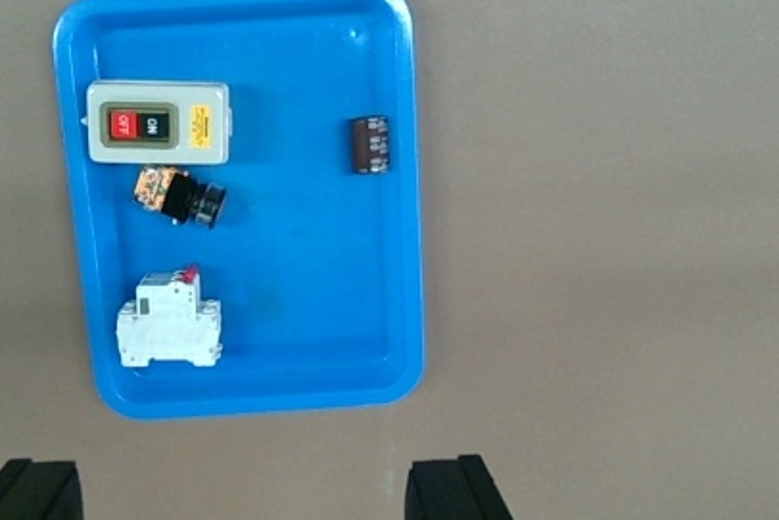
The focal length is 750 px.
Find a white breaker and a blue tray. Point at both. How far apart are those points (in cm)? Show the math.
White breaker: pixel (169, 329), depth ≈ 58.0 cm
Blue tray: pixel (401, 229), depth ≈ 57.7 cm
Offset across the image ≈ 19.6 cm
Depth offset = 58.0 - 57.7 = 0.3 cm
Distance = √(offset across the image² + depth offset²) = √(19.6² + 0.3²) = 19.6 cm
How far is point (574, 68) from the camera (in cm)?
57.9
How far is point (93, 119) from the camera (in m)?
0.529
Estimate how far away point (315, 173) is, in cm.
59.3
